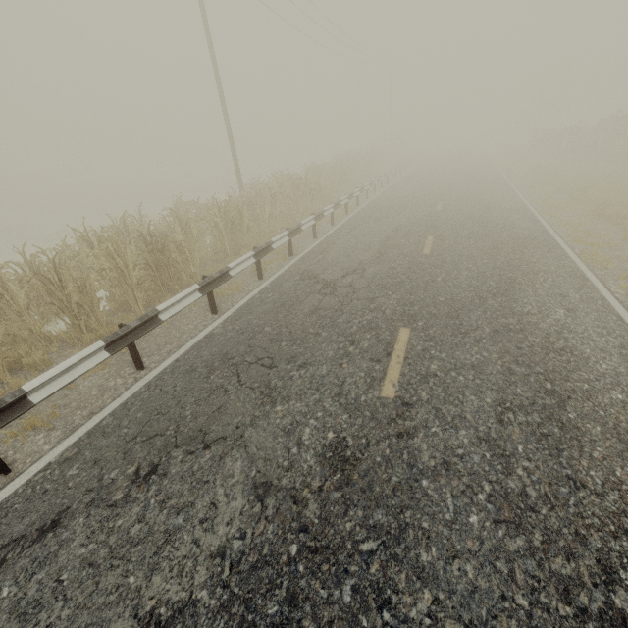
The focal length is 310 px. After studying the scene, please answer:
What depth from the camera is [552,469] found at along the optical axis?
3.13m

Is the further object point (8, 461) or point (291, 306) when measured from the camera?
point (291, 306)

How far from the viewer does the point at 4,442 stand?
4.15 meters

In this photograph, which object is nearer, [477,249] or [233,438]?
[233,438]

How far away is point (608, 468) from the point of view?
3129 millimetres

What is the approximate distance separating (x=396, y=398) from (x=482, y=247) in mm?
6832

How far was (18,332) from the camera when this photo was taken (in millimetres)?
5848

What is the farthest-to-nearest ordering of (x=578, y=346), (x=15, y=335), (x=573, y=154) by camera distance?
(x=573, y=154), (x=15, y=335), (x=578, y=346)

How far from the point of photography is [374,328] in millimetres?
5574

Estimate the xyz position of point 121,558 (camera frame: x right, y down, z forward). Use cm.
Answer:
(-165, 210, 269)

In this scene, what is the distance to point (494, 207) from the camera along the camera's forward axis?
13.4 meters

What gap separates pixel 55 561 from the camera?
2.72 metres

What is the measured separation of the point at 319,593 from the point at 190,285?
297 inches

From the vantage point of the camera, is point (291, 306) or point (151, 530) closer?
point (151, 530)

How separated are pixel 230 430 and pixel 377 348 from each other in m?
2.52

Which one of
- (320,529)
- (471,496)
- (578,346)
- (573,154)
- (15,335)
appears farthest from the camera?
(573,154)

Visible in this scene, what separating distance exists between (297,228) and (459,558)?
8.77 metres

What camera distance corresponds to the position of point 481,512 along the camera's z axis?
9.21 feet

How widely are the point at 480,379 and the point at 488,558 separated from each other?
226 centimetres

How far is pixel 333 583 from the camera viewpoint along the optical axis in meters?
2.42

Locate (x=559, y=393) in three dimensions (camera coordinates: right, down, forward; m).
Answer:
(3.14, 1.02, 4.01)

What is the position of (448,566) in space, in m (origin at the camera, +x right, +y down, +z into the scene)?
(1.06, 1.99, 2.47)
